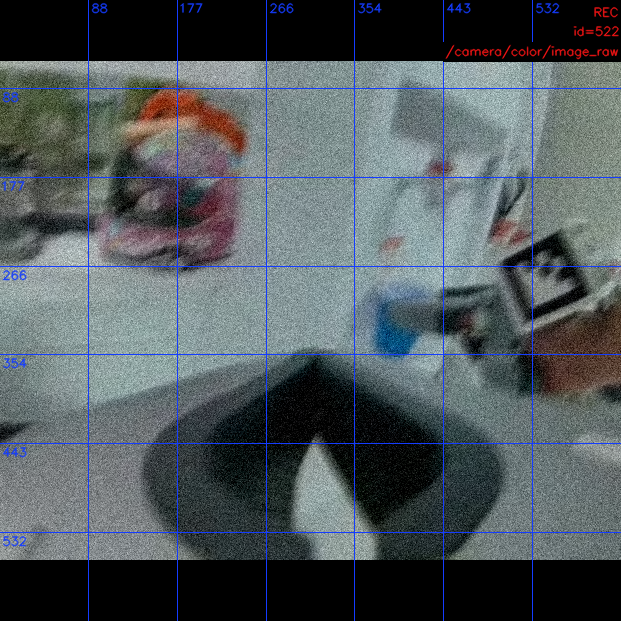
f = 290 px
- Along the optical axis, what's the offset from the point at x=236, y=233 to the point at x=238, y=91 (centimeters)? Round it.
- 15 centimeters.
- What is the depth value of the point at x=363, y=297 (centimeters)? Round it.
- 31 centimeters.
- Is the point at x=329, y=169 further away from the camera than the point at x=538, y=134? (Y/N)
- N.
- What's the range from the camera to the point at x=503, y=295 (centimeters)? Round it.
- 22 centimeters.
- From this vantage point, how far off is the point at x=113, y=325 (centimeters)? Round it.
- 45 centimeters.
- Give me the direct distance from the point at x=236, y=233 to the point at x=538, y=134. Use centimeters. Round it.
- 130 centimeters.
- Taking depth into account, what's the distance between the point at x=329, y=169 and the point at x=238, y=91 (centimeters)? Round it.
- 61 centimeters.
